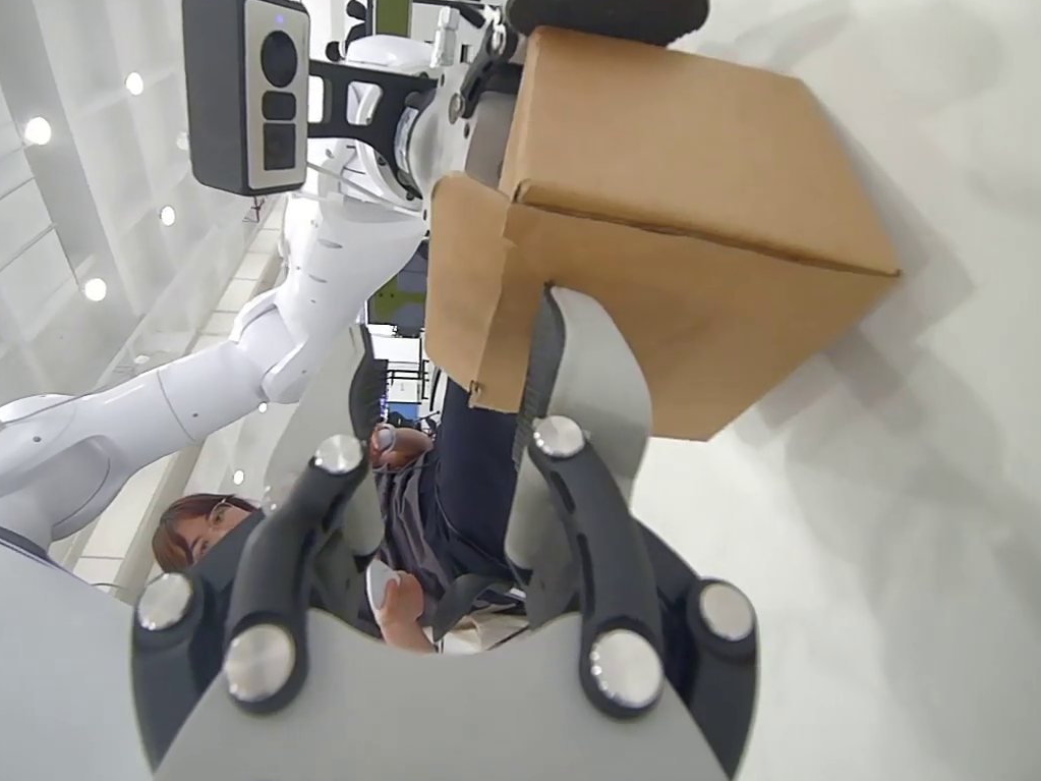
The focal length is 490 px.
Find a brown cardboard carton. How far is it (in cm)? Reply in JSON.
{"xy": [688, 190], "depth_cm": 9.8}
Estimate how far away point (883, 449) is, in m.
0.107
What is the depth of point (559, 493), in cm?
7.8
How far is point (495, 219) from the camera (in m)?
0.101
